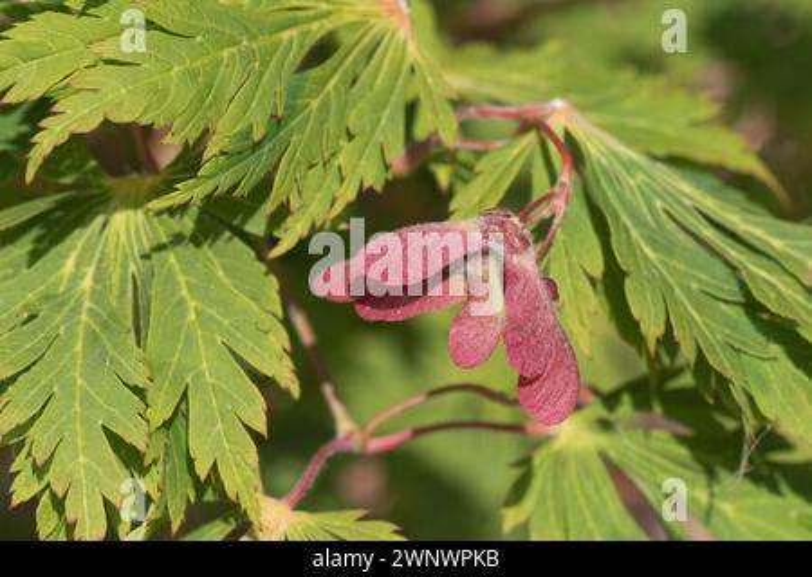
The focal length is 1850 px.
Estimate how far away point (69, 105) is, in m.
0.216
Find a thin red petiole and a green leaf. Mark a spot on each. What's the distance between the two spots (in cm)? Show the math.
Thin red petiole: pixel (433, 395), depth ~ 26.6 cm
Green leaf: pixel (607, 101), depth ~ 29.1 cm
Offset in the image plane ~ 5.3 cm
Depth offset = 29.1 - 26.6 = 2.5 cm
Straight-line distance = sqrt(offset in the image plane**2 + depth offset**2) = sqrt(5.3**2 + 2.5**2) = 5.9 cm
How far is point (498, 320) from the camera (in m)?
0.214
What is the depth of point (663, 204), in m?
0.250
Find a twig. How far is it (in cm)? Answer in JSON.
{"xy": [392, 446], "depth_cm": 26.3}
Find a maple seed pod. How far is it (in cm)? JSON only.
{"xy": [480, 296], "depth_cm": 21.6}
